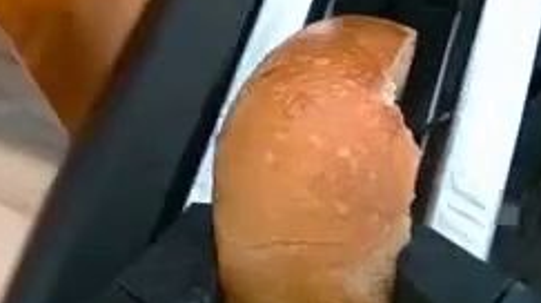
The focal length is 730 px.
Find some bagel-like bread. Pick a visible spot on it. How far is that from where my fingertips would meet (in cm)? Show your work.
Where the fingertips would meet: pixel (298, 218), depth ≈ 10.9 cm
Bagel-like bread: pixel (317, 150), depth ≈ 8.3 cm
Forward = object depth − fingertip depth = 8.3 − 10.9 = -2.6 cm
Right of the fingertips ≈ 0.0 cm
Down from the fingertips ≈ -1.2 cm
Distance = √(forward² + right² + down²) = √((-2.6)² + 0.0² + (-1.2)²) = 2.9 cm
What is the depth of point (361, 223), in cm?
8.2
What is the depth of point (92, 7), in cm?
22.0
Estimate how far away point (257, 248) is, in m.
0.082
